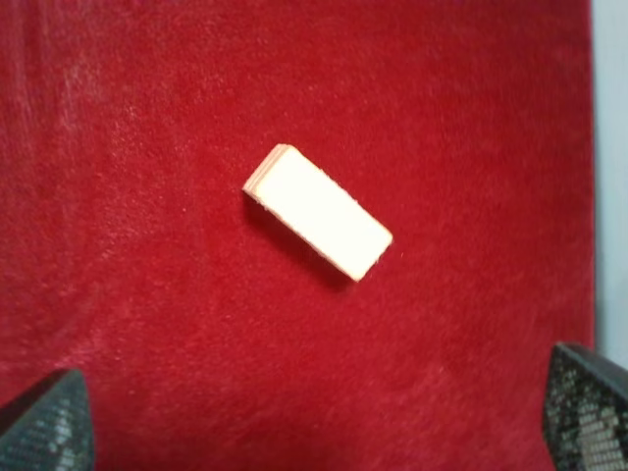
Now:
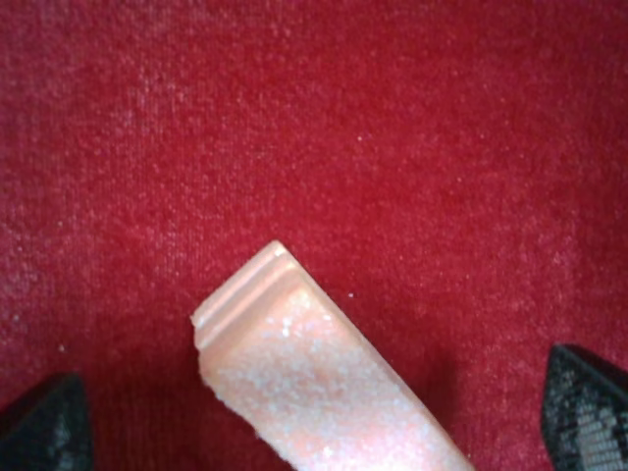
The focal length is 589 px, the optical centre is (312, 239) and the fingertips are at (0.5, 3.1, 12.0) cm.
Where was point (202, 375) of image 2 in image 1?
[250, 196]
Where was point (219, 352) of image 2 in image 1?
[256, 185]
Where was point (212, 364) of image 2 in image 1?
[254, 190]
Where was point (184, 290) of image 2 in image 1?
[237, 177]
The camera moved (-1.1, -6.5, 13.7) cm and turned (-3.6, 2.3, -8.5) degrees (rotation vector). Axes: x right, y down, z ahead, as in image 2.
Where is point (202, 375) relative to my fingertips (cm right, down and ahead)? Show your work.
Same point in image 1: (250, 196)
Lens distortion: small
Corrected for the turn = (250, 196) rotated by (3.6, -2.3, 8.5) degrees = (235, 148)
Parallax in y = 148 - 375 = -227 px
Pixels from centre = 148 - 239 = -91 px
Depth = (focal length * move down - pixels from centre * move ahead) / parallax = (589 * (-6.5) - (-91) * 13.7) / (-227) = (-3828.5 - (-1246.7)) / (-227) = -2581.8 / (-227) = 11.4 cm
Right of the camera = (x - centre x) * depth / focal length = (202 - 312) * 11.4 / 589 = -2.1 cm
Down from the camera = (y - centre y) * depth / focal length = (375 - 239) * 11.4 / 589 = 2.6 cm
Offset = (right, down, depth) - fingertips = (-2.1, 2.6, 11.4) - (0.5, 3.1, 12.0) = (-2.6, -0.5, -0.6) cm
Is that point where the fingertips would close? maybe
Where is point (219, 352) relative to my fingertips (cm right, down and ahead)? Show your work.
Same point in image 1: (256, 185)
Lens distortion: small
Corrected for the turn = (256, 185) rotated by (3.6, -2.3, 8.5) degrees = (243, 138)
Parallax in y = 138 - 352 = -214 px
Pixels from centre = 138 - 239 = -101 px
Depth = (focal length * move down - pixels from centre * move ahead) / parallax = (589 * (-6.5) - (-101) * 13.7) / (-214) = (-3828.5 - (-1383.7)) / (-214) = -2444.8 / (-214) = 11.4 cm
Right of the camera = (x - centre x) * depth / focal length = (219 - 312) * 11.4 / 589 = -1.8 cm
Down from the camera = (y - centre y) * depth / focal length = (352 - 239) * 11.4 / 589 = 2.2 cm
Offset = (right, down, depth) - fingertips = (-1.8, 2.2, 11.4) - (0.5, 3.1, 12.0) = (-2.3, -0.9, -0.6) cm
Is that point where the fingertips would close? maybe
